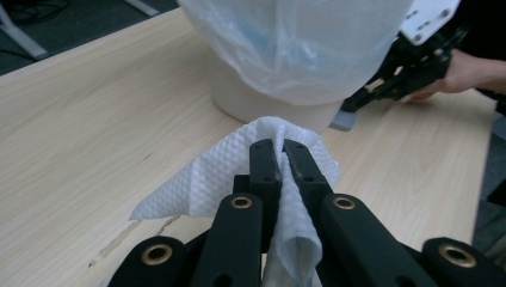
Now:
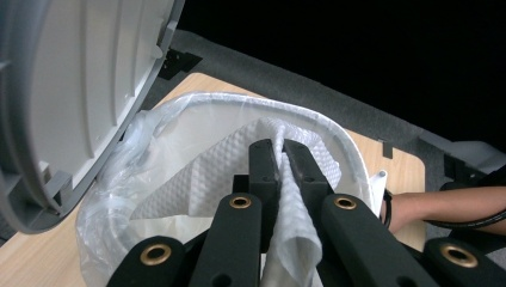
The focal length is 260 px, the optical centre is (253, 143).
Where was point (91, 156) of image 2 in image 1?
out of view
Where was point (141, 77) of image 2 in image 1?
out of view
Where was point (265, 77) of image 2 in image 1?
hidden
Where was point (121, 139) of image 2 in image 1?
out of view
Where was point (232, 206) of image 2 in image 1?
on the gripper
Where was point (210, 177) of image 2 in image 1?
moved
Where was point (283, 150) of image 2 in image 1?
moved
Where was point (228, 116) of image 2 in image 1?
out of view
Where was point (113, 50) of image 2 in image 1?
out of view
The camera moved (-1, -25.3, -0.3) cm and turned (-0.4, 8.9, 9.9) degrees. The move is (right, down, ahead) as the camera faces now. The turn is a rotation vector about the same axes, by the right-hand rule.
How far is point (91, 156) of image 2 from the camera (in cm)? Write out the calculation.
In image 1: out of view, so can't triangulate
Depth: about 17.1 cm
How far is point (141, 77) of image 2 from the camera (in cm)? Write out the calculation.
In image 1: out of view, so can't triangulate
Depth: about 22.0 cm
